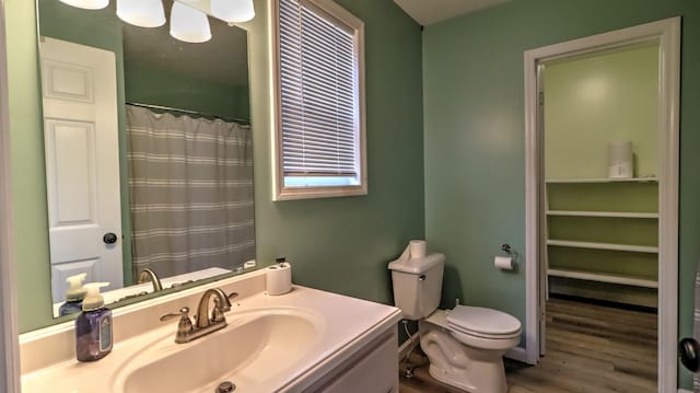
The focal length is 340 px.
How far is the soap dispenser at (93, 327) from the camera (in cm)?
86.6
